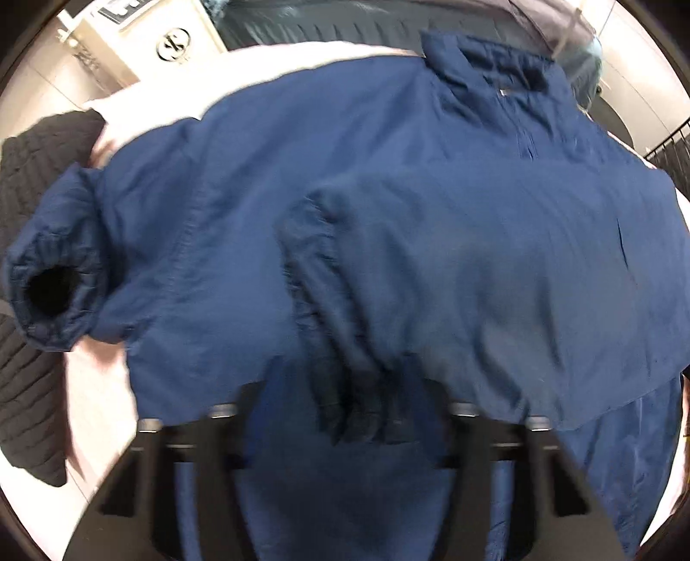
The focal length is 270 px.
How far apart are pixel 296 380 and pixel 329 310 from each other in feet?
0.124

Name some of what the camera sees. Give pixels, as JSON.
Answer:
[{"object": "black knit garment", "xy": [29, 403]}, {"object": "large navy blue jacket", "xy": [410, 215]}, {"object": "beige cabinet", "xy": [142, 39]}]

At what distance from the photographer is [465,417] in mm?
68

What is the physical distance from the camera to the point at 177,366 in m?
0.118

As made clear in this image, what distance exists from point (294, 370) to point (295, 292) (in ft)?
0.122

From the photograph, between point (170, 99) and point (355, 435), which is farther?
point (170, 99)

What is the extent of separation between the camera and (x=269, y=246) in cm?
12.8

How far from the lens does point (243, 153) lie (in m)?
0.132

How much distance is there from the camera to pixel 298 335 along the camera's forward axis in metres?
0.122

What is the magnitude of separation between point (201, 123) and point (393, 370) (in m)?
0.204

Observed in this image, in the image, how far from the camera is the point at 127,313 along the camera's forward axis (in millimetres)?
122

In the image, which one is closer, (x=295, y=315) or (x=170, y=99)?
(x=295, y=315)

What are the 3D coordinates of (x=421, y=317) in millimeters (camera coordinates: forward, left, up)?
(116, -36, -13)

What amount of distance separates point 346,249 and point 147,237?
127 mm

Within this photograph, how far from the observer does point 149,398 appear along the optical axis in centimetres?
11.4

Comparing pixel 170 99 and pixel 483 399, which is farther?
pixel 170 99

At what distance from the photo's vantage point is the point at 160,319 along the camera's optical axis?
12.2cm

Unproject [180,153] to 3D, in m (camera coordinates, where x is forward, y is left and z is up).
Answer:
(0.141, 0.114, 0.095)
